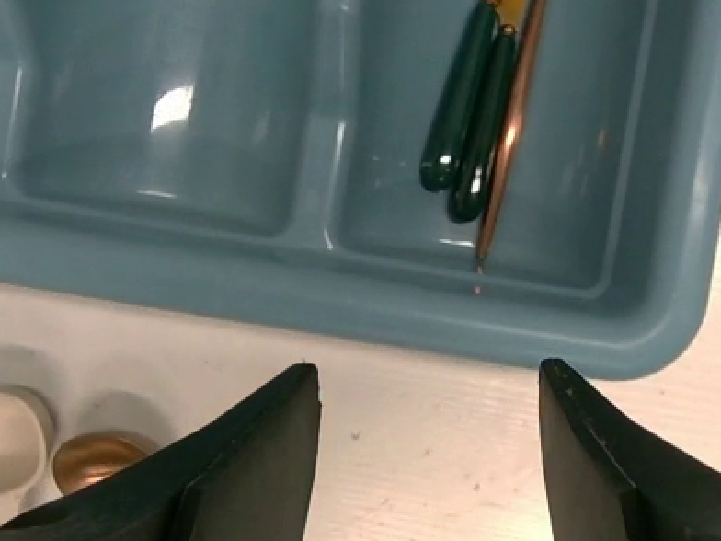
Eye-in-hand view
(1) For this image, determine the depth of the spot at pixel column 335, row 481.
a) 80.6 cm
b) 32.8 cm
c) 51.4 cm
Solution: b)
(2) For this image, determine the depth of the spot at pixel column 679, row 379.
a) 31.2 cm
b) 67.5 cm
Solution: a)
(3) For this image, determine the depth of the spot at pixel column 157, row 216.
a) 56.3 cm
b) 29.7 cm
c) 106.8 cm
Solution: b)
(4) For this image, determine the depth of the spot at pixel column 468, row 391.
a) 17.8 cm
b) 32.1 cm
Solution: b)
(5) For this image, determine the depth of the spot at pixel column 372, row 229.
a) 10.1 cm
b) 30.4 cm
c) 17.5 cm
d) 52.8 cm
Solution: b)
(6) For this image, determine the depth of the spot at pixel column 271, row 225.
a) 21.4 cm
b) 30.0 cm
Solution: b)
